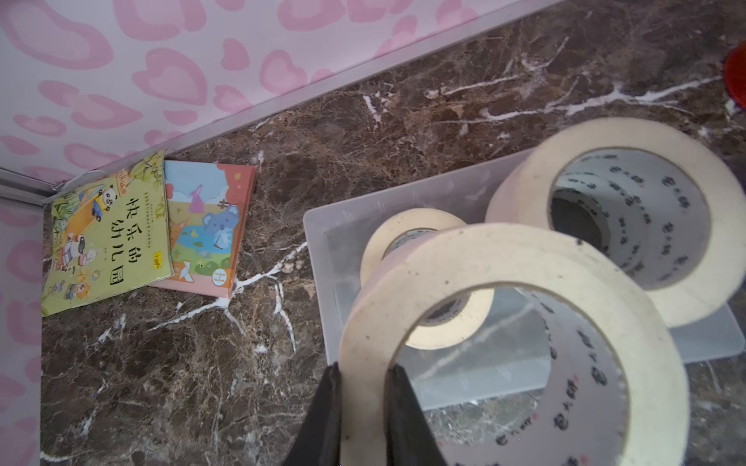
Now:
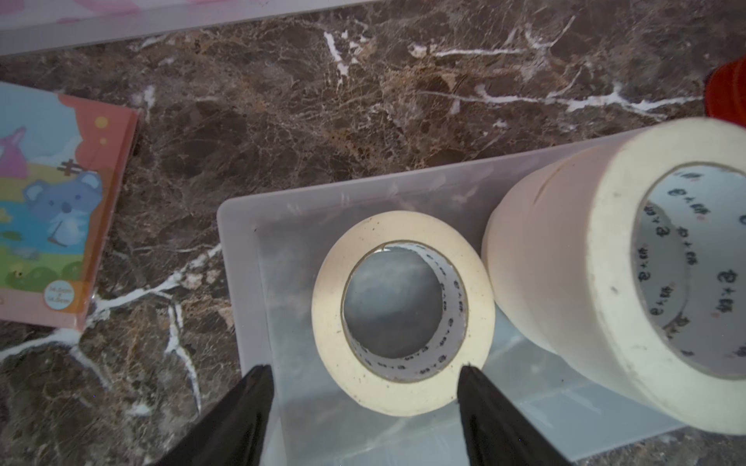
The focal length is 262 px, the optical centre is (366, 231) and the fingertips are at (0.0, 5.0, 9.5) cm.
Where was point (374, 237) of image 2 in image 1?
[399, 227]
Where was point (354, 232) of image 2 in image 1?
[386, 225]
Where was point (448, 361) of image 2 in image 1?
[459, 312]
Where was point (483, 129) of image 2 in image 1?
[488, 142]
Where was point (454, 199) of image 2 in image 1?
[467, 198]
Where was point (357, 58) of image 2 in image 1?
[387, 108]
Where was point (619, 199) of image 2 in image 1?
[538, 179]
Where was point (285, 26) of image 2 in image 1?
[337, 97]
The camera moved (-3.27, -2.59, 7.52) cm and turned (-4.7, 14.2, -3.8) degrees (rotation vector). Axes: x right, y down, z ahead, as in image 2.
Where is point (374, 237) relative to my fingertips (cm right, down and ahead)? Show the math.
Match in image 1: (399, 227)
Lens distortion: small
With the camera's turn undone = (399, 227) rotated by (4.7, -14.2, 3.8) degrees = (335, 205)
Parallax in x = 335 - 374 = -39 px
Pixels from centre = 335 - 366 = -31 px
Depth = (focal length * move right - pixels from centre * move ahead) / parallax = (262 * (-3.27) - (-31) * 7.52) / (-39) = (-856.74 - (-233.12)) / (-39) = -623.62 / (-39) = 16.0 cm
Right of the camera = (x - centre x) * depth / focal length = (374 - 366) * 16.0 / 262 = 0.5 cm
Down from the camera = (y - centre y) * depth / focal length = (237 - 231) * 16.0 / 262 = 0.4 cm
From the fingertips = (right, down, depth) - fingertips = (0.5, 0.4, 16.0) - (0.0, 5.0, 9.5) = (0.5, -4.6, 6.5) cm
If I closed now, would that point be between the fingertips? no
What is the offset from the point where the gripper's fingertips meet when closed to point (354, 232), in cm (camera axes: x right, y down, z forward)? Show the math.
Match in image 1: (386, 225)
Lens distortion: small
With the camera's turn undone = (386, 225) rotated by (4.7, -14.2, 3.8) degrees = (322, 202)
Parallax in x = 322 - 354 = -32 px
Pixels from centre = 322 - 366 = -44 px
Depth = (focal length * move right - pixels from centre * move ahead) / parallax = (262 * (-3.27) - (-44) * 7.52) / (-32) = (-856.74 - (-330.88)) / (-32) = -525.86 / (-32) = 16.4 cm
Right of the camera = (x - centre x) * depth / focal length = (354 - 366) * 16.4 / 262 = -0.8 cm
Down from the camera = (y - centre y) * depth / focal length = (232 - 231) * 16.4 / 262 = 0.1 cm
From the fingertips = (right, down, depth) - fingertips = (-0.8, 0.1, 16.4) - (0.0, 5.0, 9.5) = (-0.8, -4.9, 6.9) cm
If I closed now, would that point be between the fingertips? no
